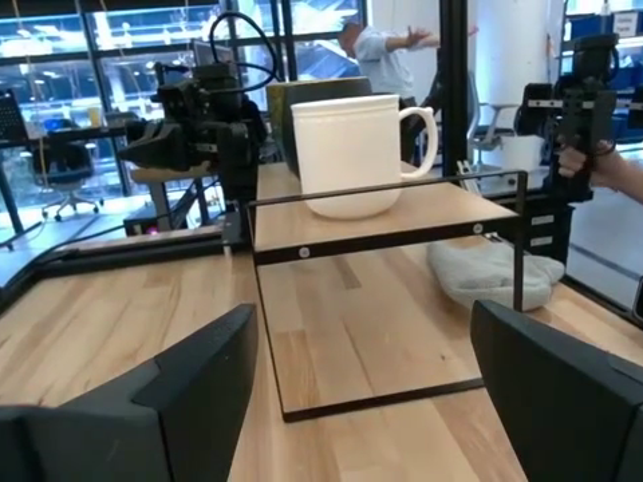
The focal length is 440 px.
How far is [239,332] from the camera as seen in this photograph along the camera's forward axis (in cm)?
8.9

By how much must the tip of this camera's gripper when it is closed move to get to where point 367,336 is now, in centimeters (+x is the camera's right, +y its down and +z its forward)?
(4.0, 8.3, 35.8)

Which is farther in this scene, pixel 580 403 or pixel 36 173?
pixel 36 173

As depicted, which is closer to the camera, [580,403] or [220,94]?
[580,403]

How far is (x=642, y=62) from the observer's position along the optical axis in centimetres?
377.6

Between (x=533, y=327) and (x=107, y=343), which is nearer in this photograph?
(x=533, y=327)

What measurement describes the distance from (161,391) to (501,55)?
13.025 ft

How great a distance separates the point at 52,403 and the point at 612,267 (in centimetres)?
296.5

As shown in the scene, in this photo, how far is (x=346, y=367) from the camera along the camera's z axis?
41.7cm

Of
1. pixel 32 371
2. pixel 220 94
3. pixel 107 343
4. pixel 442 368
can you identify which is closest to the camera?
pixel 442 368

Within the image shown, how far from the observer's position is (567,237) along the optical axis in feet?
2.849

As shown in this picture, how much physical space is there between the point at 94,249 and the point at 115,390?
2.686 feet

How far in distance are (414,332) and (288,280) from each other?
0.741 ft

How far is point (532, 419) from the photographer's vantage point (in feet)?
0.263

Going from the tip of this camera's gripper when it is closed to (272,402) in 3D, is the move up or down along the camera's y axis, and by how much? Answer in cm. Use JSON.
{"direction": "down", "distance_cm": 12.1}

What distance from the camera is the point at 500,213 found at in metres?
0.339

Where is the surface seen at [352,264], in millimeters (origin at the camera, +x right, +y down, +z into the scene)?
(48, 36, 668)

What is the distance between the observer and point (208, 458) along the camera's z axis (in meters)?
0.075

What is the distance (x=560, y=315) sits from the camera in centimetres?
47.0

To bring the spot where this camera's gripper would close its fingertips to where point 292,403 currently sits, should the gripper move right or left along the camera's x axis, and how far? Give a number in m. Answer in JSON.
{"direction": "left", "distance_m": 0.035}

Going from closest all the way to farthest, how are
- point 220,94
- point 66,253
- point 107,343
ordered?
point 107,343 < point 220,94 < point 66,253

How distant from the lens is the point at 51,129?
3.532 metres

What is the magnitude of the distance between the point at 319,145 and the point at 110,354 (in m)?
0.335

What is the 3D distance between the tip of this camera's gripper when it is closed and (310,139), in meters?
0.256

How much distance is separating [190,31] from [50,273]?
10.966ft

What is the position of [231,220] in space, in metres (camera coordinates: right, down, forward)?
(-0.175, -0.040, 0.841)

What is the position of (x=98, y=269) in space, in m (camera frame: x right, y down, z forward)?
(-0.380, 0.049, 0.735)
